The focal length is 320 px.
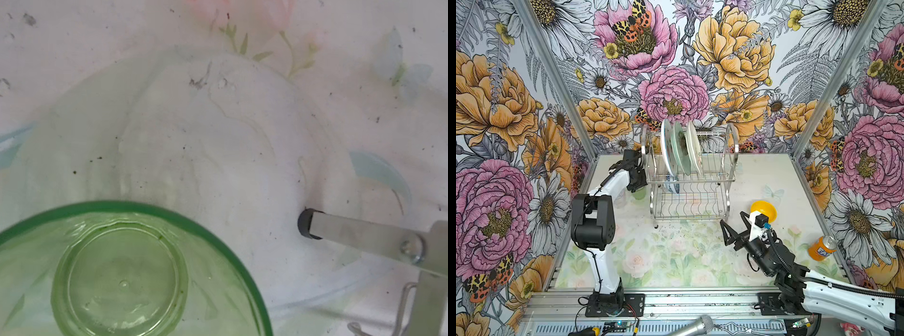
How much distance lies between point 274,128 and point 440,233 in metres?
0.100

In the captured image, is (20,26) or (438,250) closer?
(438,250)

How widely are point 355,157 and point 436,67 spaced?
0.086 meters

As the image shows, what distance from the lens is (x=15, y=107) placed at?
0.493 ft

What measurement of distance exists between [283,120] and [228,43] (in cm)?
5.0

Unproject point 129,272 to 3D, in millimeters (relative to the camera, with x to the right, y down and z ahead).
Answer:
(-48, 50, 162)

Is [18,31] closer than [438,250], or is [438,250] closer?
[438,250]

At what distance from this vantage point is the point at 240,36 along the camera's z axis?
18.0cm

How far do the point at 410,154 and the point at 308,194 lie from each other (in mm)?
79

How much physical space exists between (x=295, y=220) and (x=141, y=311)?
0.096 meters

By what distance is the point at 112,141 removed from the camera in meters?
0.161

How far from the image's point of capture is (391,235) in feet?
0.387

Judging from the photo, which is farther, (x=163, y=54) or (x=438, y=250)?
(x=163, y=54)

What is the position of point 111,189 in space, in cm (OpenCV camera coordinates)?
(-5.6, 1.0, 16.0)

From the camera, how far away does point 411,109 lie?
0.210 metres

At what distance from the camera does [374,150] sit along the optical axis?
7.93 inches

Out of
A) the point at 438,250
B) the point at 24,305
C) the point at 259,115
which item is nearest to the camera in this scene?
the point at 438,250

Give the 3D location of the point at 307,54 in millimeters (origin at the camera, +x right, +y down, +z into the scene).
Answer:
(49, -62, 190)

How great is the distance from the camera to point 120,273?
0.161 meters

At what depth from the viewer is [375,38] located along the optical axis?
0.203 metres

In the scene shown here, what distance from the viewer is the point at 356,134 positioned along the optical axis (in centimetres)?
19.8

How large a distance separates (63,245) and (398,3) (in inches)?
9.30

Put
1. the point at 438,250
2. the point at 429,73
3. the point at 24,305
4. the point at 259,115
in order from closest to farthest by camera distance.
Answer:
1. the point at 438,250
2. the point at 24,305
3. the point at 259,115
4. the point at 429,73
